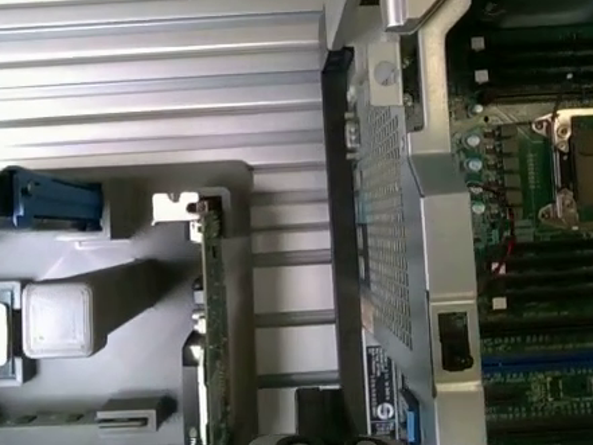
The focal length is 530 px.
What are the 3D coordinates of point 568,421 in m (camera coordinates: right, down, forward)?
(0.168, 0.123, 0.334)

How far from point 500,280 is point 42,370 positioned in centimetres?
29.5

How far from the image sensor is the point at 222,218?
1.005 feet

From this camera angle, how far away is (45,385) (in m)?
0.34

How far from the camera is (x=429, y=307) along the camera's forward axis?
181 mm

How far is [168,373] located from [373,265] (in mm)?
151

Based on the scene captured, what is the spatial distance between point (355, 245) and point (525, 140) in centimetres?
12.6

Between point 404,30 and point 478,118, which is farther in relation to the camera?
point 478,118

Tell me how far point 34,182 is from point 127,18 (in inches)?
6.95

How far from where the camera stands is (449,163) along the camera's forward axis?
192mm

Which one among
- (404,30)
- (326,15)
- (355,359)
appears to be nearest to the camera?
(404,30)

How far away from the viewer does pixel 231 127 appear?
1.150ft

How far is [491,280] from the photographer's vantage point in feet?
1.09

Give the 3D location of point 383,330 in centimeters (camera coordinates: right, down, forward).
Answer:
(4.3, 5.3, 26.6)

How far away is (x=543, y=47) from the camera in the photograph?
33.6 centimetres

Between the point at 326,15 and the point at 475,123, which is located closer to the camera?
the point at 326,15

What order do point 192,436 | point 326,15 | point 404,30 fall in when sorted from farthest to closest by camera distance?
point 326,15
point 192,436
point 404,30

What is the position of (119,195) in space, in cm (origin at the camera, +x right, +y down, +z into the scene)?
(-10.8, -1.6, 31.7)

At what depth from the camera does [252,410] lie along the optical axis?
0.35 metres

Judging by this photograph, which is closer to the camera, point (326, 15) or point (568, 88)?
point (326, 15)

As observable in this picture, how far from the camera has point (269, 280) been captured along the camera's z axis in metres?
0.35

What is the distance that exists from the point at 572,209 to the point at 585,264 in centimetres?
3.6

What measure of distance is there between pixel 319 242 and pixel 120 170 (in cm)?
13.9
